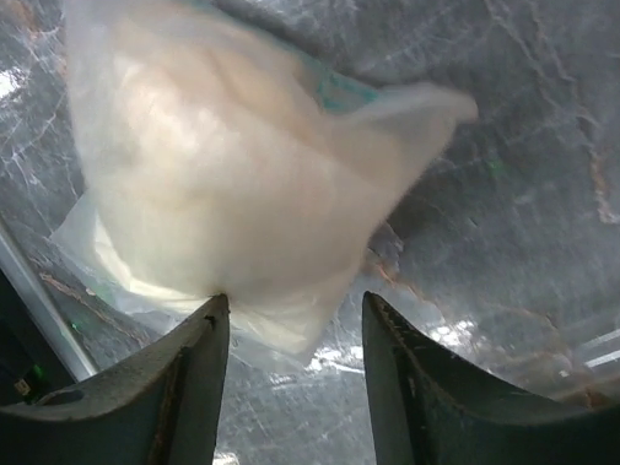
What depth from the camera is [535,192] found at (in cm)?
14.1

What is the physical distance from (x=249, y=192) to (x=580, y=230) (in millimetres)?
98

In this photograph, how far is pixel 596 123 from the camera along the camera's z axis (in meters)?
0.131

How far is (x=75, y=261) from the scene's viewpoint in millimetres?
163

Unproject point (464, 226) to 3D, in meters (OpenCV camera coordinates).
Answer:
(0.047, -0.002, 0.147)

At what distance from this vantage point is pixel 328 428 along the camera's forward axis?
0.625 ft

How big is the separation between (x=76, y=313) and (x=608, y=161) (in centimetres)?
18.3

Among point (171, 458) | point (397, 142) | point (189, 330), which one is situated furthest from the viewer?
point (397, 142)

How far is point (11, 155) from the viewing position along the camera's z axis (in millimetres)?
152

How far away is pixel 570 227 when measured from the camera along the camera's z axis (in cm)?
14.4

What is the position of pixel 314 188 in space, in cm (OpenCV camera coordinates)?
(0.1, -1.2, 13.0)

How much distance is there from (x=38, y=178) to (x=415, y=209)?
0.398 ft

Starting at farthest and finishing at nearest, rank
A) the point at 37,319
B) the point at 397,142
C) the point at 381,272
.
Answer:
the point at 37,319 > the point at 381,272 > the point at 397,142

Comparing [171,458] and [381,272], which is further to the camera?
[381,272]

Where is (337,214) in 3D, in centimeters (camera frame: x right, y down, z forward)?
(0.7, -0.5, 13.4)

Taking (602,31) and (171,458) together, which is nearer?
(171,458)

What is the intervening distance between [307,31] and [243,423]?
15.0 centimetres

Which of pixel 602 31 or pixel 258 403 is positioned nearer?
pixel 602 31

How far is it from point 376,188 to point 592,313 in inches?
3.39

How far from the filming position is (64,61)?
0.137 meters

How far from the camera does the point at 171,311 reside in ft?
0.520

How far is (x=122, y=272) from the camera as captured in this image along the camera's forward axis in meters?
0.149

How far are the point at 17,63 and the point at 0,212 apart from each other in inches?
2.08
